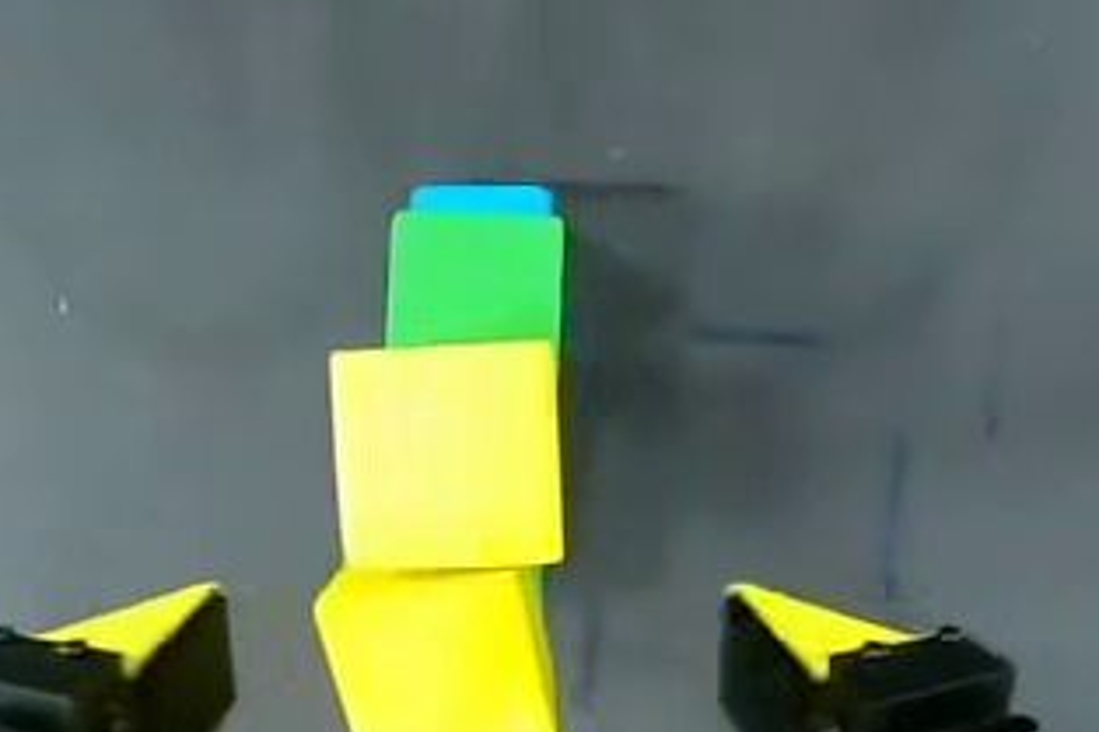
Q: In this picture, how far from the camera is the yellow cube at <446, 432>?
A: 0.098m
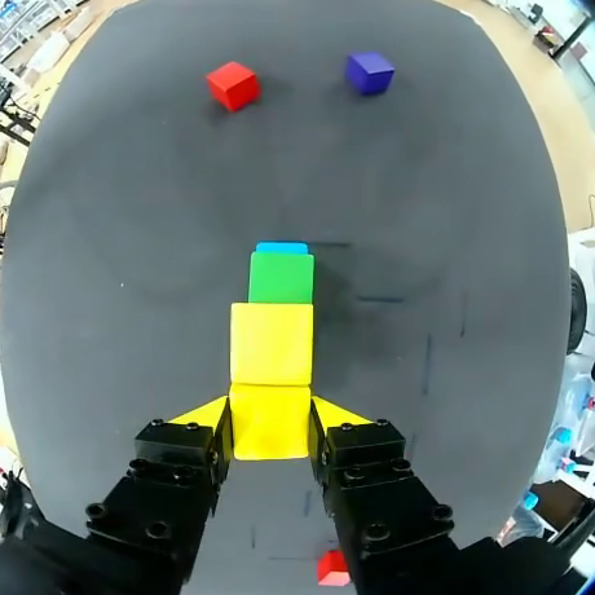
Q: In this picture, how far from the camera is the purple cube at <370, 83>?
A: 0.171m
